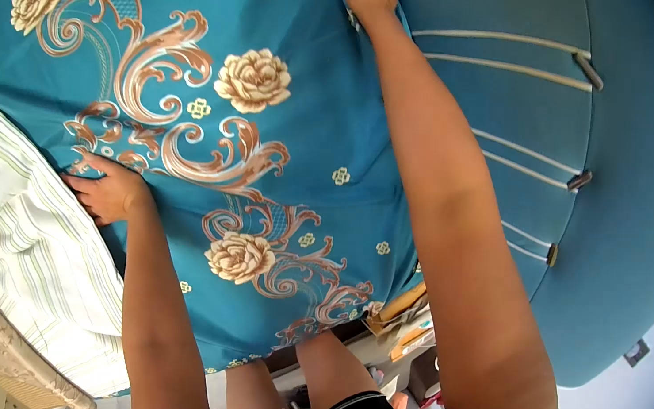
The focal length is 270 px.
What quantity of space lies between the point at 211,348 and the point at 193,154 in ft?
1.488

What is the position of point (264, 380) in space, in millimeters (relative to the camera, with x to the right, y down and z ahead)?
(-144, 450, 574)

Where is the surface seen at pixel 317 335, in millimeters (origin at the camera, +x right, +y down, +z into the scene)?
(-18, 324, 622)

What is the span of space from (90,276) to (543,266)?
2.361 feet

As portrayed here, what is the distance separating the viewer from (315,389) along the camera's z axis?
1.773 feet

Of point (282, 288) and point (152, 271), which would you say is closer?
point (152, 271)

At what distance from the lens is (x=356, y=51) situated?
361mm

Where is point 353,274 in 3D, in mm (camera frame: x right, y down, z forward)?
(58, 147, 557)

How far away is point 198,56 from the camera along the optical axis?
284mm

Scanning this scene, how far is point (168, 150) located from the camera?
11.83 inches

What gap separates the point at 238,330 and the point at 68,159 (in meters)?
0.473

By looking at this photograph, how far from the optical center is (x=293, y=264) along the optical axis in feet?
1.619

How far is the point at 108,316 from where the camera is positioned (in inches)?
11.96

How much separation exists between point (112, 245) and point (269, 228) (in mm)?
274

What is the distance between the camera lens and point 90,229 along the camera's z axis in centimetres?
30.1

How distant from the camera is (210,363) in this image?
1.790 feet

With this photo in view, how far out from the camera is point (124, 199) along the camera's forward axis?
0.319 m

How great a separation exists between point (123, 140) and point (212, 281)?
0.294m

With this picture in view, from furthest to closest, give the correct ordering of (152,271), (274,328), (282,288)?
1. (274,328)
2. (282,288)
3. (152,271)

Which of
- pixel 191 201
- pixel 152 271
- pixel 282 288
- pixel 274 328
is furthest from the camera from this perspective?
pixel 274 328

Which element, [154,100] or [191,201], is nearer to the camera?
[154,100]

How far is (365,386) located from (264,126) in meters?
0.589

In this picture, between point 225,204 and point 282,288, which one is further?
point 282,288
